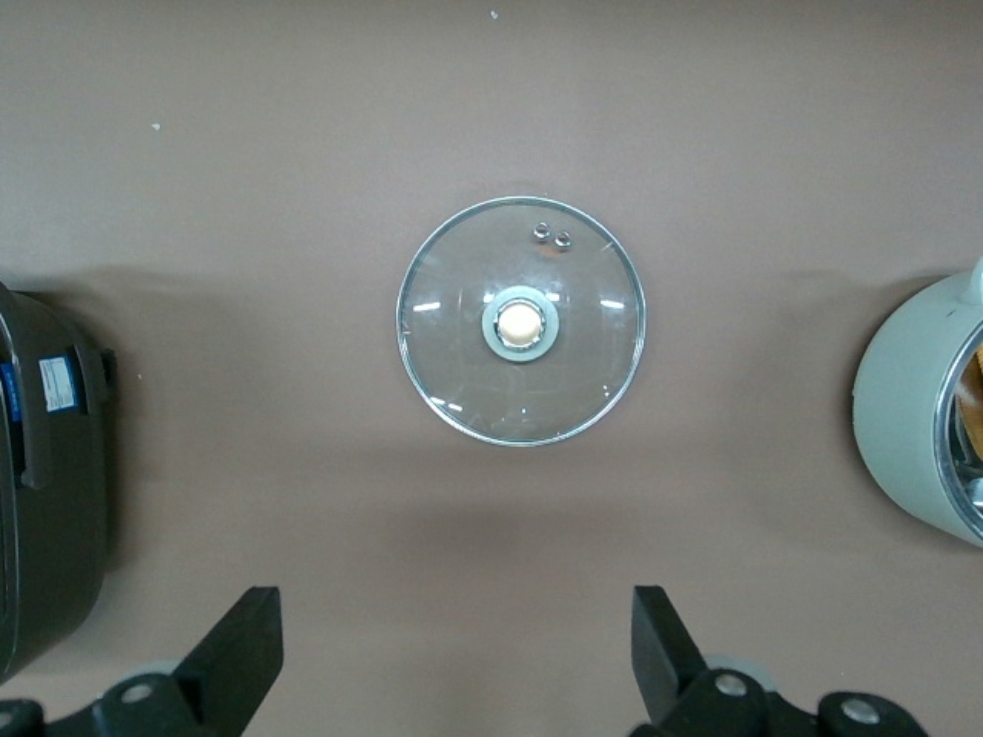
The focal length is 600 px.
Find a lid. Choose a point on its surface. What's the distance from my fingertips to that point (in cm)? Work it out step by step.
Where the fingertips would meet: pixel (458, 600), depth ≈ 16.4 cm
Lid: pixel (519, 307), depth ≈ 55.9 cm
Ahead = object depth − fingertip depth = 55.9 − 16.4 = 39.5 cm
Right of the fingertips ≈ 3.2 cm
Down from the fingertips ≈ -12.5 cm
Straight-line distance = √(ahead² + right² + down²) = √(39.5² + 3.2² + (-12.5)²) = 41.6 cm
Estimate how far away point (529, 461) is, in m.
0.593
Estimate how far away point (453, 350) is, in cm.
58.5
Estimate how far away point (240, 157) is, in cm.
57.3
